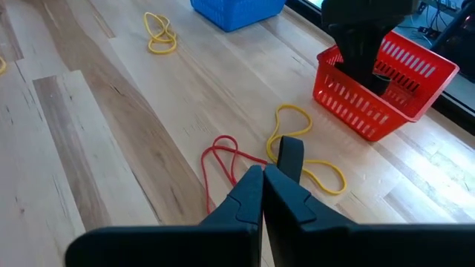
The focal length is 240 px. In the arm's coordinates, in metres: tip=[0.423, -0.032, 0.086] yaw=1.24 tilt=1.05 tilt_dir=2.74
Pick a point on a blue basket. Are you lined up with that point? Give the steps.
Blue basket: at (231, 14)
Where the gripper would land if lowered vertically: (240, 237)
Gap right in the image ≈ -0.018 m
Gap up in the image ≈ 0.284 m
Image right, in the arm's axes = (cos(yaw), sin(yaw)) = (cos(1.24), sin(1.24)) = (0.325, 0.946)
Image up, in the arm's axes = (-sin(yaw), cos(yaw)) = (-0.946, 0.325)
Move = gap right · image right + gap up · image up = -0.018 · (0.325, 0.946) + 0.284 · (-0.946, 0.325) = (-0.275, 0.075) m
Target = tip + move = (0.423, -0.032) + (-0.275, 0.075) = (0.148, 0.043) m
Distance to move = √((-0.275)² + 0.075²) = 0.285 m
Lined up (within 0.02 m)? 0.285 ≥ 0.02, so no
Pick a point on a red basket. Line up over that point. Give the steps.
Red basket: at (421, 73)
Where the gripper would land if lowered vertically: (240, 237)
Gap right in the image ≈ 0.232 m
Gap up in the image ≈ 0.203 m
Image right, in the arm's axes = (cos(yaw), sin(yaw)) = (cos(1.24), sin(1.24)) = (0.325, 0.946)
Image up, in the arm's axes = (-sin(yaw), cos(yaw)) = (-0.946, 0.325)
Move = gap right · image right + gap up · image up = 0.232 · (0.325, 0.946) + 0.203 · (-0.946, 0.325) = (-0.117, 0.285) m
Target = tip + move = (0.423, -0.032) + (-0.117, 0.285) = (0.306, 0.253) m
Distance to move = √((-0.117)² + 0.285²) = 0.308 m
Lined up before the move (within 0.02 m)? 0.308 ≥ 0.02, so no
